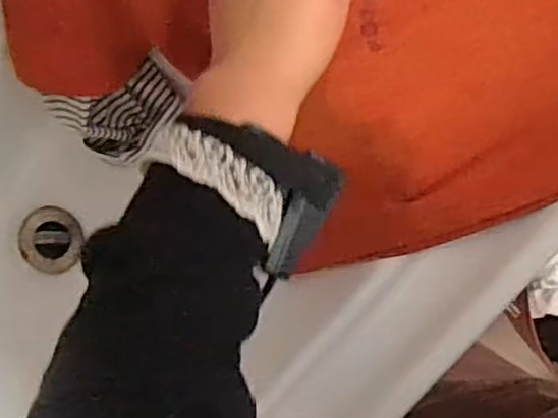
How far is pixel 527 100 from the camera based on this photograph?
44.3cm

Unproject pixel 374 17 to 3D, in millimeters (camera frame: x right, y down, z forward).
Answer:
(60, -124, 455)

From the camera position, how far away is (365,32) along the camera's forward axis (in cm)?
45.5

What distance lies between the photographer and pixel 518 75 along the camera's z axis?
17.48 inches

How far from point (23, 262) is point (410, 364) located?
0.37 m

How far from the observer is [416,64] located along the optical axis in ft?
1.48

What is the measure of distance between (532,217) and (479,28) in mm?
122

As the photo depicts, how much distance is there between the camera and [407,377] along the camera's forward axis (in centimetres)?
43.5

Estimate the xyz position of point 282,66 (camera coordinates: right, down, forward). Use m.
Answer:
(0.001, -0.072, 0.351)

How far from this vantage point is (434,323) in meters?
0.44

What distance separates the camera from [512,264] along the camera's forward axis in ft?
1.44

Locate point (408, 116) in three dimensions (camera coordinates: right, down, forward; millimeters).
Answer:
(81, -60, 453)

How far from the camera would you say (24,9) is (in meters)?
0.45

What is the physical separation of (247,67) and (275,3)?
3.8cm

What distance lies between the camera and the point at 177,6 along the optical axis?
0.48 metres
